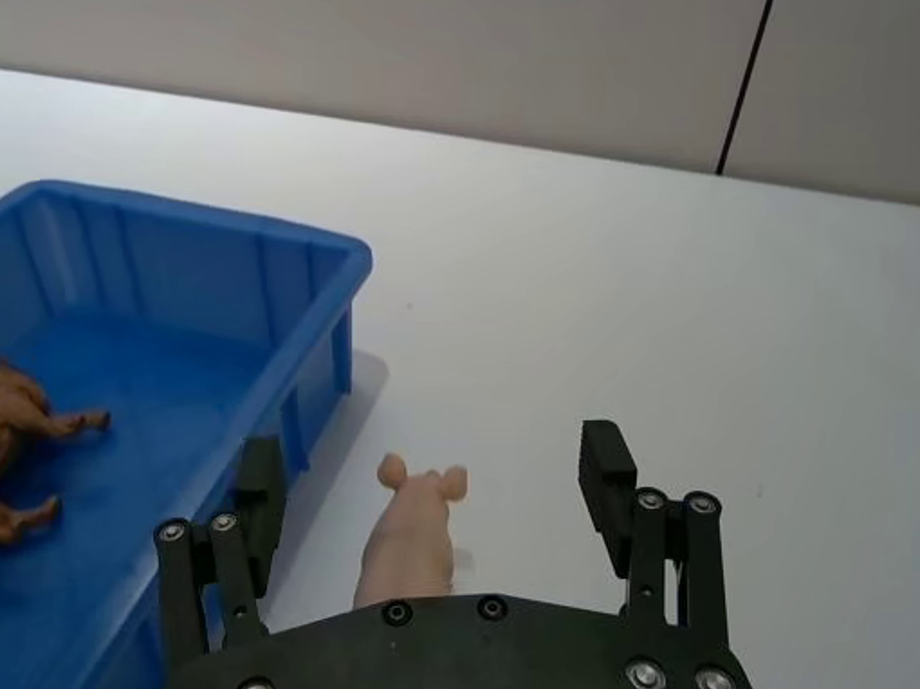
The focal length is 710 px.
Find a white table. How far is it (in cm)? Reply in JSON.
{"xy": [704, 303], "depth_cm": 39.5}
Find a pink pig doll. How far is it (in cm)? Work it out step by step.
Pixel: (412, 543)
Endpoints: (372, 530), (453, 545)
Apparent size = sqrt((453 - 372)**2 + (545 - 530)**2) = 82 px
Real size ~ 2.6 cm
Distance from the camera = focal length * real size / apparent size = 710 * 2.6 / 82 = 22.5 cm
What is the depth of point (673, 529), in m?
0.147
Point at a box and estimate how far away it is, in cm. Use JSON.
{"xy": [201, 215], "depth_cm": 32.3}
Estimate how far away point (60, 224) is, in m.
0.348
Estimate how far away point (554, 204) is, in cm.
48.0
